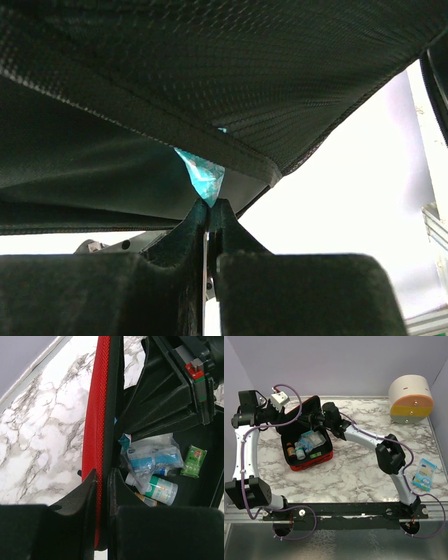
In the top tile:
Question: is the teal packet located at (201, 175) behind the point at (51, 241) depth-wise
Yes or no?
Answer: no

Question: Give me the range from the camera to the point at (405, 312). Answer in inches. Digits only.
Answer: 26.7

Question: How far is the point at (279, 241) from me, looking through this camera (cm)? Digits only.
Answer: 60.1

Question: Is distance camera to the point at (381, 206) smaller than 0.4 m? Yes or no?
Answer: no

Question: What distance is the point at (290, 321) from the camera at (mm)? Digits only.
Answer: 30

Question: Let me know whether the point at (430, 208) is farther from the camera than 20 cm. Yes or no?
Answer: yes

